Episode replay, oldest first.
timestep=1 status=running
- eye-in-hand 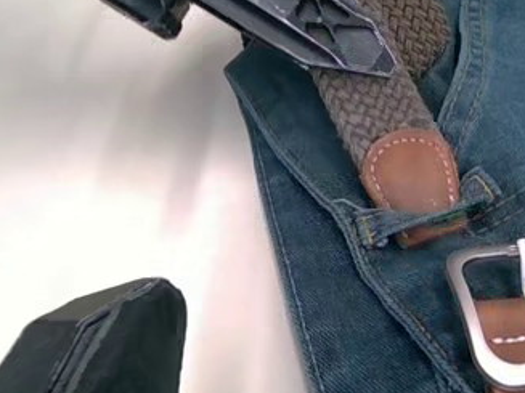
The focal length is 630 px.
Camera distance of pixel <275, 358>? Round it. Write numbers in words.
Eighteen centimetres.
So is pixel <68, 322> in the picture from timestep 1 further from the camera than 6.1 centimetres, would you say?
Yes.
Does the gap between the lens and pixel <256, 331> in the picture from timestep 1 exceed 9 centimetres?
Yes.
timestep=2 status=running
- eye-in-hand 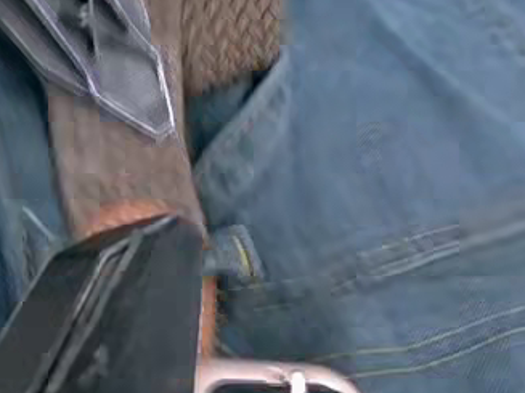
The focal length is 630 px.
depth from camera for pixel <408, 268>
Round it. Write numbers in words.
Twenty-three centimetres.
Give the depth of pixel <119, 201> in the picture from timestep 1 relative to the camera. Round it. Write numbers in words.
Twenty-five centimetres.
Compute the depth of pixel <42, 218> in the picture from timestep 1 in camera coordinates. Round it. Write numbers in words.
Twenty-six centimetres.
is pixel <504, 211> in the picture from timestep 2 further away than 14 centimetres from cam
Yes.
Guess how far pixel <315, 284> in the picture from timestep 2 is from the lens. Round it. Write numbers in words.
Twenty-one centimetres.
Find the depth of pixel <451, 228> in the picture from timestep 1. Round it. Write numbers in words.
Nineteen centimetres.
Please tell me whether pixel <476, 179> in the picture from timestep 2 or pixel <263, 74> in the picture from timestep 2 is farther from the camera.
Pixel <476, 179> in the picture from timestep 2.
